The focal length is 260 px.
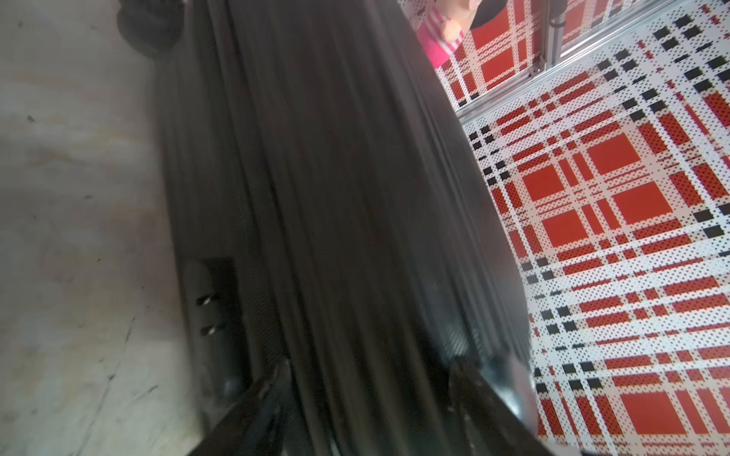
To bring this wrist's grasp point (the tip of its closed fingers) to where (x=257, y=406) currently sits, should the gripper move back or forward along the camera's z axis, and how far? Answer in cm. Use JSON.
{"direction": "back", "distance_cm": 2.5}

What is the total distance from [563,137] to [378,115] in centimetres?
70.4

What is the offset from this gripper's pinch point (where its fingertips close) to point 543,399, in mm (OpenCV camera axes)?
(390, 315, 475)

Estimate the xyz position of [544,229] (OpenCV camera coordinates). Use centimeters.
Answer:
(42.1, 1.0, 61.0)

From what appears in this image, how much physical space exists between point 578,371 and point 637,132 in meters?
0.490

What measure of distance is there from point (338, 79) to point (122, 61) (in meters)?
0.259

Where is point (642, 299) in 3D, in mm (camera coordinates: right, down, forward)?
(540, 136, 502)

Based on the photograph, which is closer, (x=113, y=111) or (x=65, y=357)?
(x=65, y=357)

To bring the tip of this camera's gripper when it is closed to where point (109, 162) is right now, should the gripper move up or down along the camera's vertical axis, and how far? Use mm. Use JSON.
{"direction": "up", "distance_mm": 96}

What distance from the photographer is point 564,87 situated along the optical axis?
0.624 meters

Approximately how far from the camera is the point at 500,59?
1.968ft

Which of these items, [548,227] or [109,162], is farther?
[548,227]

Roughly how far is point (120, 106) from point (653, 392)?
0.882 m

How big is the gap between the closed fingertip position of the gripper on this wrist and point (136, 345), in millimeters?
181

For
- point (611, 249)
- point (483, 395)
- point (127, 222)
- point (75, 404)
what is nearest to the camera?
point (483, 395)

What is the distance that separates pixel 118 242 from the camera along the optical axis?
0.187 m

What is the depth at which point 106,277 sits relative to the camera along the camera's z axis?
0.575ft

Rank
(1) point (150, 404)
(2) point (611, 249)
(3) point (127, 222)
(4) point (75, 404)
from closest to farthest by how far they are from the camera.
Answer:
(4) point (75, 404) < (1) point (150, 404) < (3) point (127, 222) < (2) point (611, 249)

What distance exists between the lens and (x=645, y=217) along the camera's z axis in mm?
515

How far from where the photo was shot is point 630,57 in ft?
1.835

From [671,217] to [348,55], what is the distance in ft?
2.336

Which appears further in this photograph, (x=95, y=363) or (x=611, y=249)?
(x=611, y=249)

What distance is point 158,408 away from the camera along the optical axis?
174mm

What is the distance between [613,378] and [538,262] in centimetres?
24.1

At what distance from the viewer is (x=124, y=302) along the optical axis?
0.178 metres

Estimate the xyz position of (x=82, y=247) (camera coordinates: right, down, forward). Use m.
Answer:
(-0.191, 0.014, 0.171)

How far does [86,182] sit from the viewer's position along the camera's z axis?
0.605 feet
